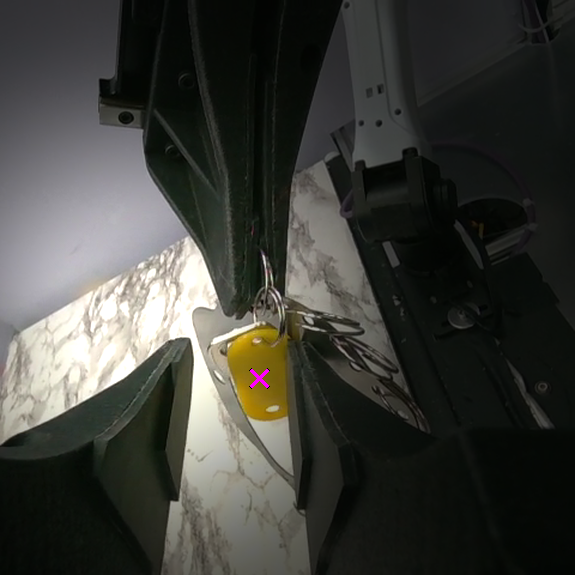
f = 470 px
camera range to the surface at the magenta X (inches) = 5.8
